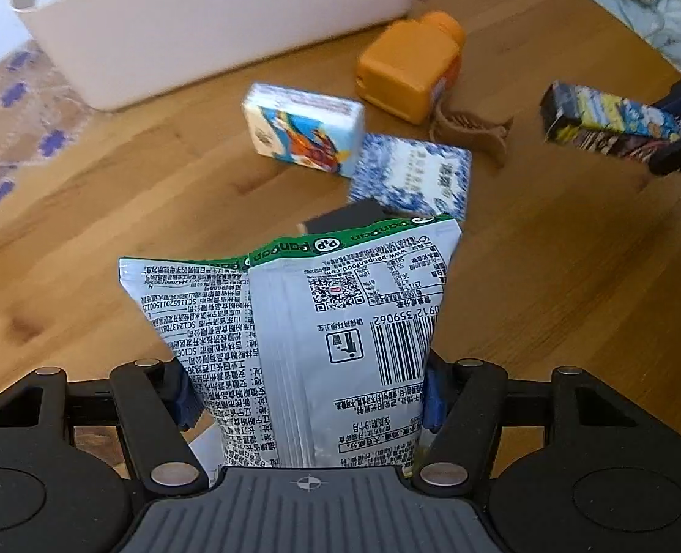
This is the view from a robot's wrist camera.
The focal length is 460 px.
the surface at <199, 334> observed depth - 11.2 centimetres
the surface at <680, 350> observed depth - 22.2 centimetres
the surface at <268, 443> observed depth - 11.2 centimetres
